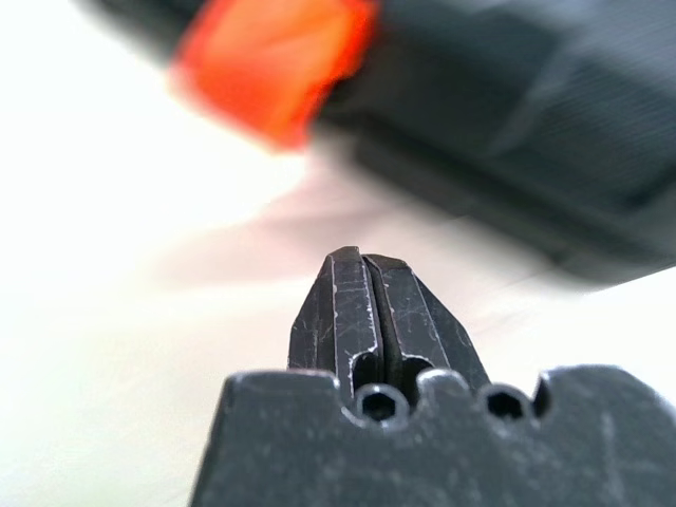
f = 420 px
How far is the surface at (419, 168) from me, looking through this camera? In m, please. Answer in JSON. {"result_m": 0.12}
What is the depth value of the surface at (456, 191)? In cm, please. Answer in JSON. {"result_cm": 12}
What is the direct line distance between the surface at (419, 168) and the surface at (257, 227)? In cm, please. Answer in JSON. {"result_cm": 5}
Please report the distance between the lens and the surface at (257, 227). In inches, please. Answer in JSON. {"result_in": 5}
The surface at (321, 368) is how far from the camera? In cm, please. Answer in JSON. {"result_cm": 6}
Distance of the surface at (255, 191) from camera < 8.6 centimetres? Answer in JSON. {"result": false}
